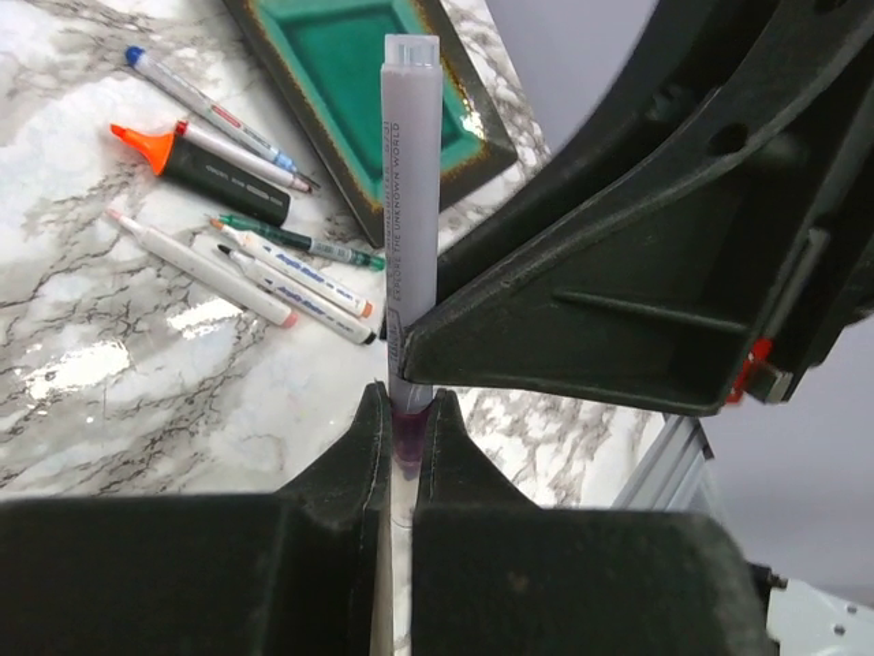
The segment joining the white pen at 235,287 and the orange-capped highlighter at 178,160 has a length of 7.3 centimetres.
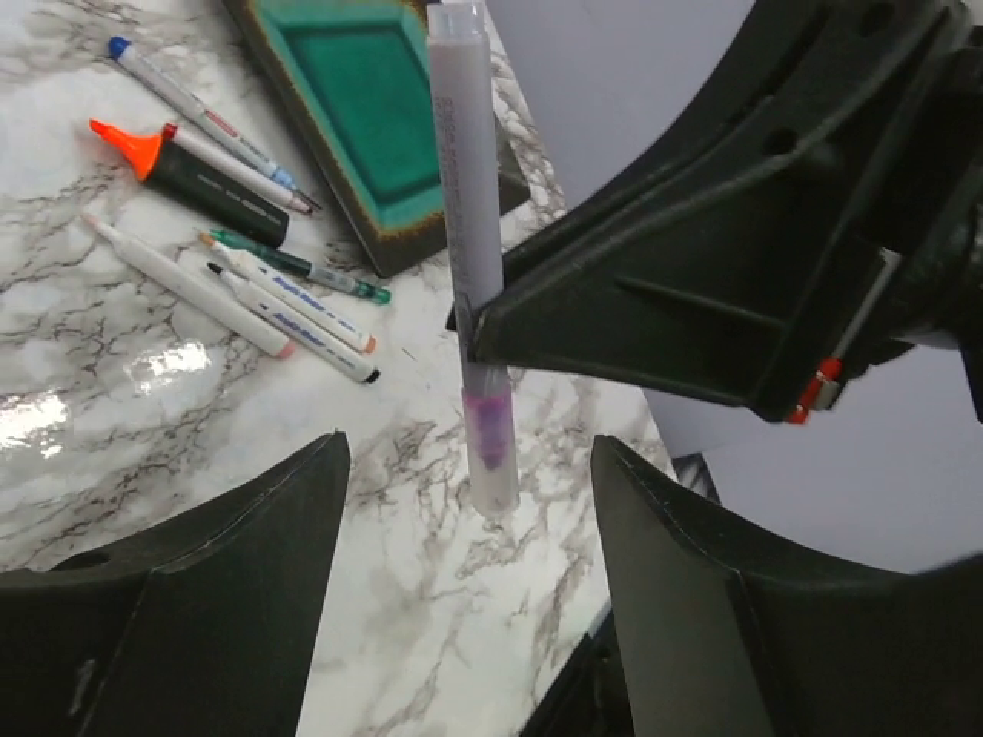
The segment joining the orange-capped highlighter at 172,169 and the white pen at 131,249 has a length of 4.7 centimetres.
